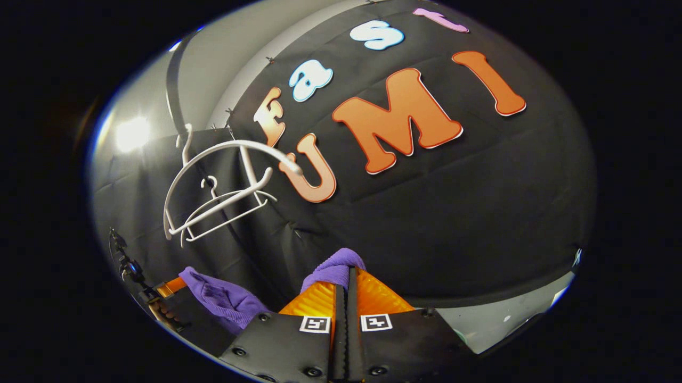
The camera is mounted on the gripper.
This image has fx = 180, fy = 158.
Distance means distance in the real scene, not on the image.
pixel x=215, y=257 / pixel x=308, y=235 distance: 62.9 cm
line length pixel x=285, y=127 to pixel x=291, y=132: 5.5 cm
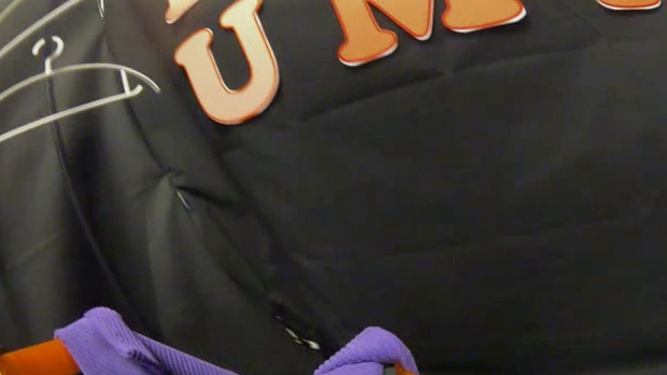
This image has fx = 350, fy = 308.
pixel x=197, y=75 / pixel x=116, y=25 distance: 54.8 cm
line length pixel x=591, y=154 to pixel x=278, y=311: 95.9 cm
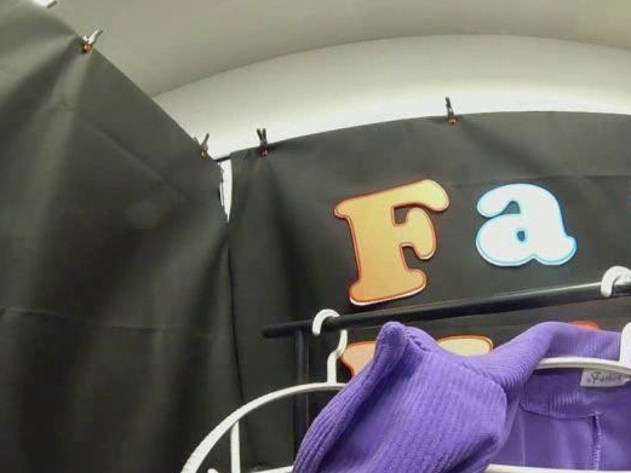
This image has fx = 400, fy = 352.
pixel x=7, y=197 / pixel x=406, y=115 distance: 100.4 cm
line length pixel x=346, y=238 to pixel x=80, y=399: 67.5 cm
